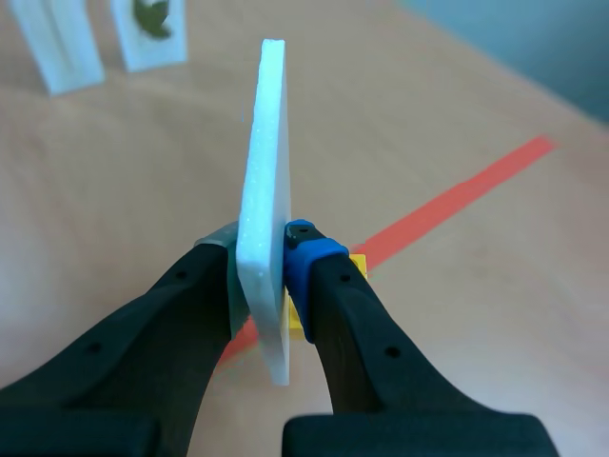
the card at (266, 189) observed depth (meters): 0.09
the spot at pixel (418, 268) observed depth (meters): 0.28
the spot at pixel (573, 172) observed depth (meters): 0.38
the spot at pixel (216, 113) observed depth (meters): 0.36
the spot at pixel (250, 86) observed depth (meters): 0.39
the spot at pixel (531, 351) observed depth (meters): 0.25
